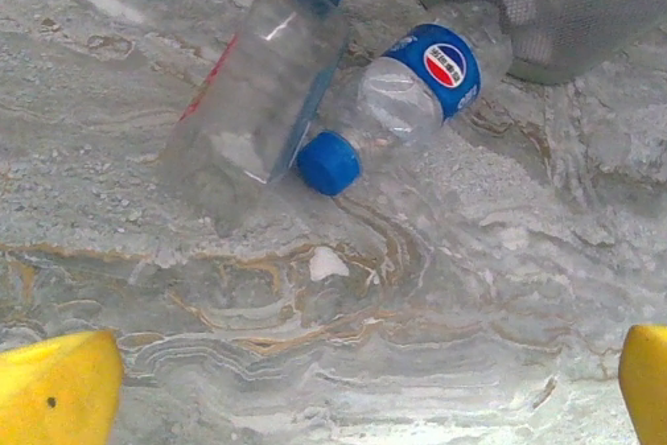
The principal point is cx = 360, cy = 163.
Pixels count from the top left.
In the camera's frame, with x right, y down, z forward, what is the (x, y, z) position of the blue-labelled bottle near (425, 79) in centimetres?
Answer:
(3.5, -4.5, 27.8)
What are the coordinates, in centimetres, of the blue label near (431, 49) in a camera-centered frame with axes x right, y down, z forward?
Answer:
(3.9, -6.3, 28.8)
